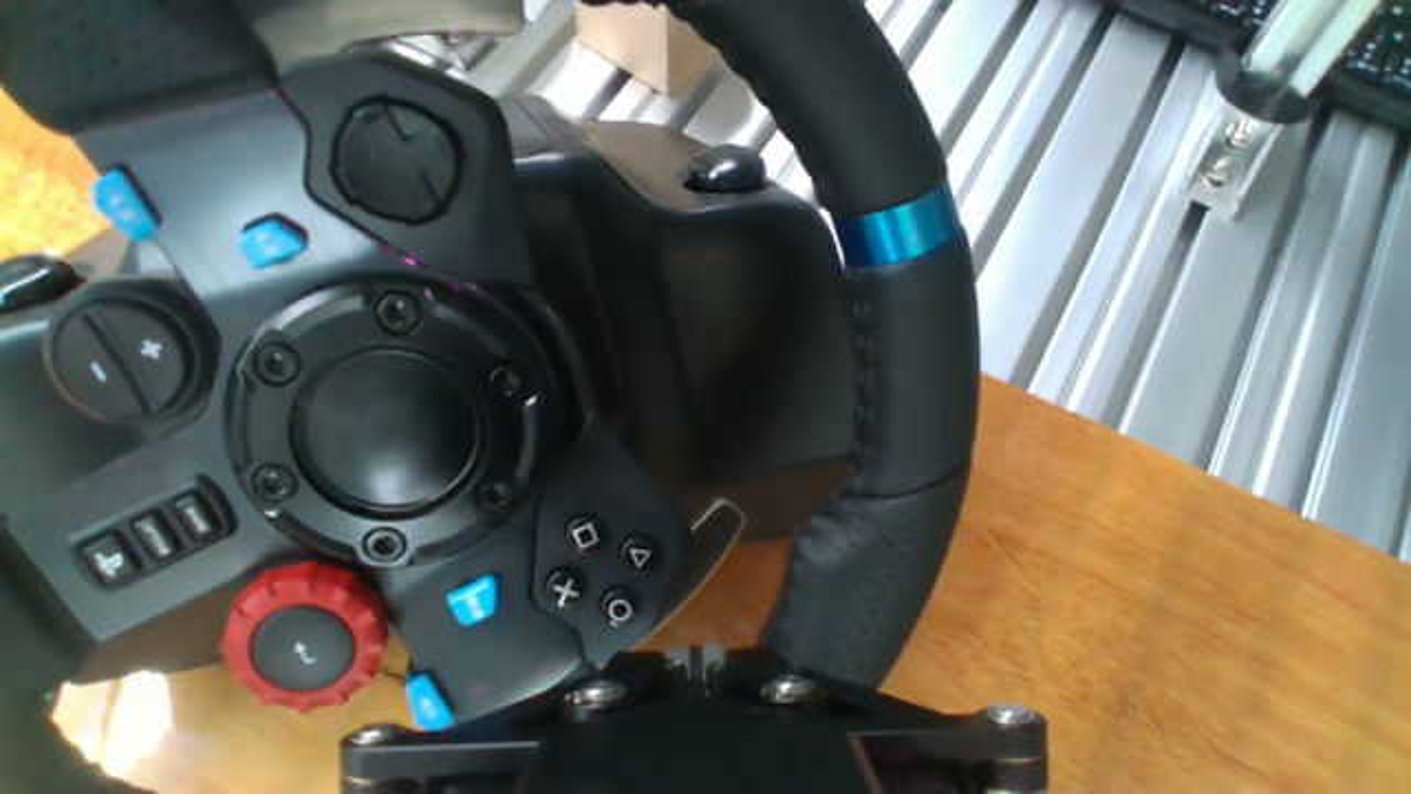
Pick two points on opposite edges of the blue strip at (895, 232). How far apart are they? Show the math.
True size ~ 2.2 cm
Edges: (845, 249), (952, 214)
Apparent size = sqrt((952 - 845)**2 + (249 - 214)**2) = 113 px
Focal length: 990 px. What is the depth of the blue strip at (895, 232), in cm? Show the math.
Depth = focal length * true size / apparent size = 990 * 2.2 / 113 = 19.3 cm
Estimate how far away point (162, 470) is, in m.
0.222
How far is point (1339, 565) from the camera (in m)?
0.394
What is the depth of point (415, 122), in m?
0.209
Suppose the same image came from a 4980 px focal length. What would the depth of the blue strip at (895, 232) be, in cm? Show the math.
Depth = focal length * true size / apparent size = 4980 * 2.2 / 113 = 97.0 cm
